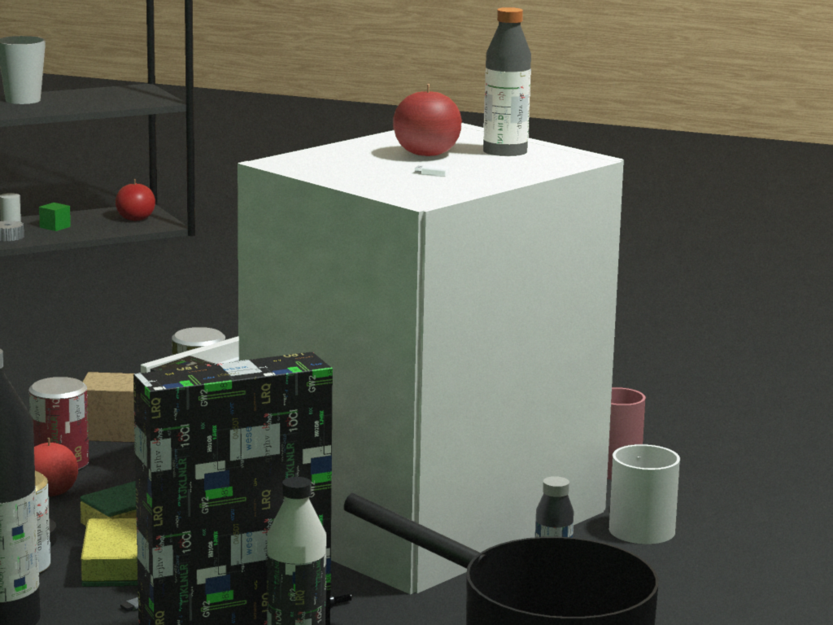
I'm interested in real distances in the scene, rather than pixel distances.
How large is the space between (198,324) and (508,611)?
4.328 feet

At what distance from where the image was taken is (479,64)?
482.2cm

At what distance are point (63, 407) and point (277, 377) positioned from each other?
580 mm

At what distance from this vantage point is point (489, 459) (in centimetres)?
245.6

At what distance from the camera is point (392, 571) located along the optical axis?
2.425m

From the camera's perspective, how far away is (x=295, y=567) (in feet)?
7.241

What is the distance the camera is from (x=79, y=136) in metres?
4.547

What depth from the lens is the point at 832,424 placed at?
116.73 inches

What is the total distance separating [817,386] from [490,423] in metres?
0.841

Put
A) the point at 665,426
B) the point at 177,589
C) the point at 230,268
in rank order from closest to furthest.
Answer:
the point at 177,589
the point at 665,426
the point at 230,268

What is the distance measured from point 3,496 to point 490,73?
0.759m

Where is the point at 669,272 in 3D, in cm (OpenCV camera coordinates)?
(44.0, -7.0, 366.2)

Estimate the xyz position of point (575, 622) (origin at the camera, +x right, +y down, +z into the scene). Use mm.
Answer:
(159, 310, 2104)

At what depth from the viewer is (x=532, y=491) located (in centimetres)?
253.2

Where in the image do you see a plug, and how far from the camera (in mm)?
[433,170], 2424 mm

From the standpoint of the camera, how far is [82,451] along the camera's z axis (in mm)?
2738

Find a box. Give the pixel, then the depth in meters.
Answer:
(110,407), 2.829 meters

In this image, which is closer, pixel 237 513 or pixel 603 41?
pixel 237 513

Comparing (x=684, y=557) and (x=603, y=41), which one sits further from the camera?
(x=603, y=41)
